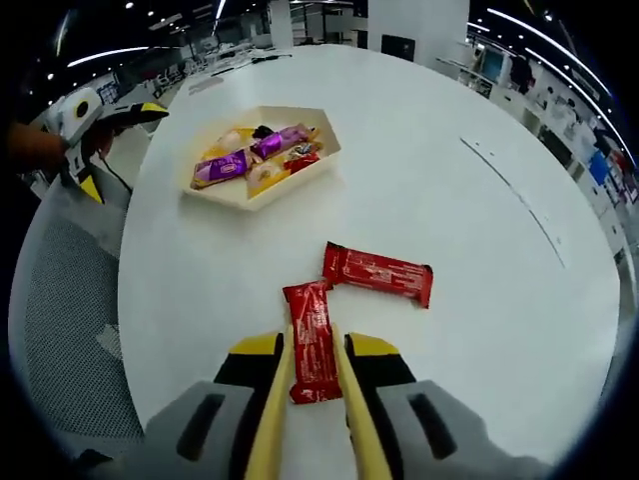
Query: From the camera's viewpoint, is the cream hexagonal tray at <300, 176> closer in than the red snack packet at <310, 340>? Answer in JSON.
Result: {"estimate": false}
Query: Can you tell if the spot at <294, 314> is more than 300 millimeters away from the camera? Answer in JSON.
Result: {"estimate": false}
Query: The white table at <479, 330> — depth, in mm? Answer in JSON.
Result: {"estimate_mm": 133}
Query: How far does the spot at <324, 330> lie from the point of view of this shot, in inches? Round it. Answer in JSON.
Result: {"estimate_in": 5}
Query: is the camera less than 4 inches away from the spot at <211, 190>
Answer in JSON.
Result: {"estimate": false}
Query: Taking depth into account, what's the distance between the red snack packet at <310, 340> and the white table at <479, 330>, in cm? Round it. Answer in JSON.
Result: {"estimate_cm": 15}
